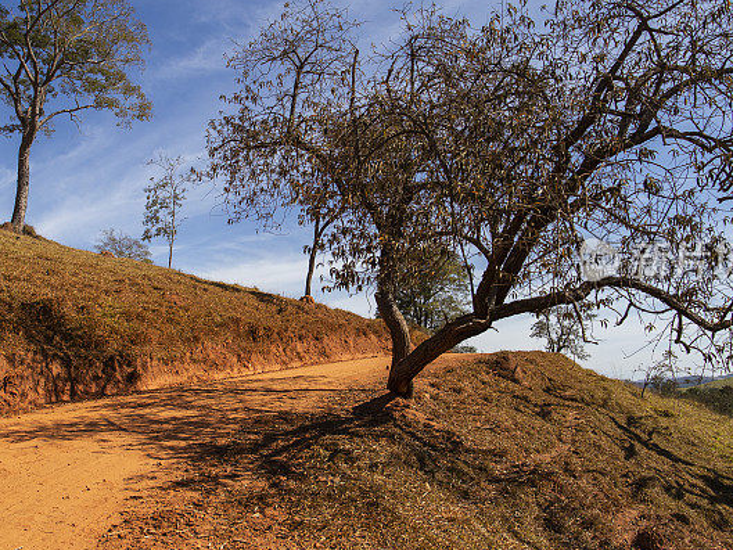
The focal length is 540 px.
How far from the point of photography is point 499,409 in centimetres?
1163

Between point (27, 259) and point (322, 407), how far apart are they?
34.8 ft

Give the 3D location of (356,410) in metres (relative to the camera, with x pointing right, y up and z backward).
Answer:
(-0.20, -2.52, -10.10)

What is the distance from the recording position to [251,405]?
35.5 feet

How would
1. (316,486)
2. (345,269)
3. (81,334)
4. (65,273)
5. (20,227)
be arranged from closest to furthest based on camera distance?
(316,486) < (345,269) < (81,334) < (65,273) < (20,227)

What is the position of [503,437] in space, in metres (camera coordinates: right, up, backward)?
(2.53, -3.01, -10.29)

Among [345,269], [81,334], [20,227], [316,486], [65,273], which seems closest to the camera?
[316,486]

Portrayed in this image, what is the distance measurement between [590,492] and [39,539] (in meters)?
7.88

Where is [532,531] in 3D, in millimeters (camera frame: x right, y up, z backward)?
(2233, -3467, -7549)

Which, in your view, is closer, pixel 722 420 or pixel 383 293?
pixel 383 293

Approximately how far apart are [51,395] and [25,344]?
3.98 ft

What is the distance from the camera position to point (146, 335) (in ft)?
43.9

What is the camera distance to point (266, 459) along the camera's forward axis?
7838 millimetres

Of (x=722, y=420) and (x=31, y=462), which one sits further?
(x=722, y=420)

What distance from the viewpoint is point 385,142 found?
9.14 metres

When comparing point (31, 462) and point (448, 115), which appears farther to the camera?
point (448, 115)

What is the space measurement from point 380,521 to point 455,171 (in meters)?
4.84

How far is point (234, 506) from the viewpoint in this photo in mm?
6392

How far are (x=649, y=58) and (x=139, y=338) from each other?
1219cm

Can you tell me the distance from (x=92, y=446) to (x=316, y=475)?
351 centimetres

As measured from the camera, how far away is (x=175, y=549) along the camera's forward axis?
541 centimetres

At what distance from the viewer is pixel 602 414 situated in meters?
12.7

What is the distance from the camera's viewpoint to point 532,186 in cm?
776
